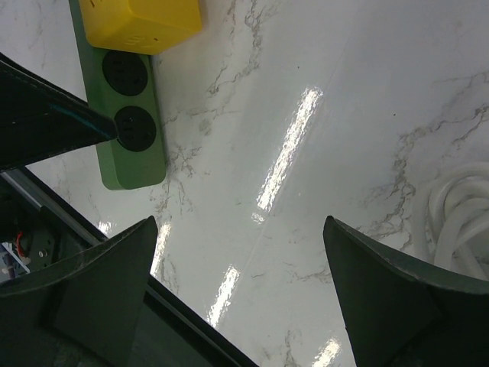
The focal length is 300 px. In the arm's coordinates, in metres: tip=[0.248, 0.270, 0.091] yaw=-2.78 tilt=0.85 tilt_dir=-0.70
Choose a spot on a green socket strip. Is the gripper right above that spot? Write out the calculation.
Green socket strip: pixel (118, 78)
Going straight down, the gripper lands at: (293, 197)
Gap right in the image: about -0.131 m
Gap up in the image: about 0.090 m
Image right, in the arm's axes = (cos(yaw), sin(yaw)) = (cos(-2.78), sin(-2.78)) = (-0.935, -0.354)
Image up, in the arm's axes = (-sin(yaw), cos(yaw)) = (0.354, -0.935)
Move = gap right * image right + gap up * image up = -0.131 * (-0.935, -0.354) + 0.090 * (0.354, -0.935) = (0.154, -0.038) m
New position = tip + move = (0.248, 0.270) + (0.154, -0.038) = (0.402, 0.232) m
Distance to move = sqrt(0.154^2 + (-0.038)^2) = 0.159 m
Lined up (within 0.02 m)? 0.159 >= 0.02, so no
